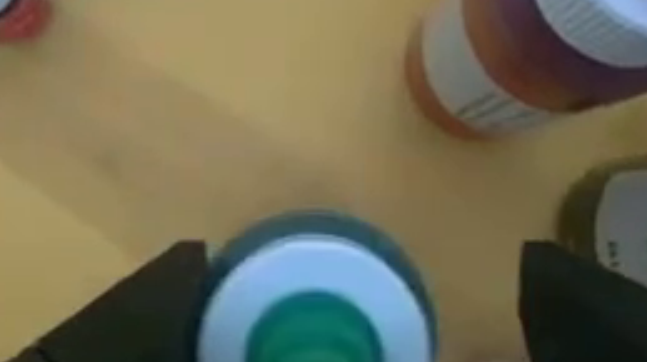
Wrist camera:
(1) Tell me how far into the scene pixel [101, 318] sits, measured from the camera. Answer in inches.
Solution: 3.2 in
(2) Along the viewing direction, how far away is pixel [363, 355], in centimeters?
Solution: 8.4 cm
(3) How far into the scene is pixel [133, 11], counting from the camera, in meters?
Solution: 0.190 m
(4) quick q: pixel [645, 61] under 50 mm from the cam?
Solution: no
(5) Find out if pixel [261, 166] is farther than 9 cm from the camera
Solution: yes
